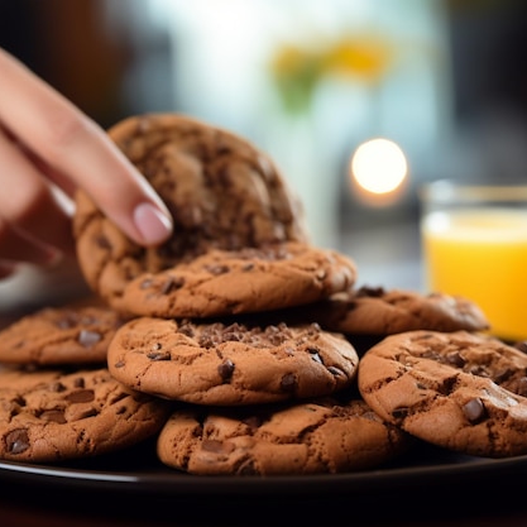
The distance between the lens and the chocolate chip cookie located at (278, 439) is 16 inches.
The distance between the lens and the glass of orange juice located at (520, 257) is 25 inches.
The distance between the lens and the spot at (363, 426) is 16 inches.
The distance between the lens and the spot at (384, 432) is 16 inches.
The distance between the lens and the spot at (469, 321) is 19 inches.
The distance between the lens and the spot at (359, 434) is 16 inches.
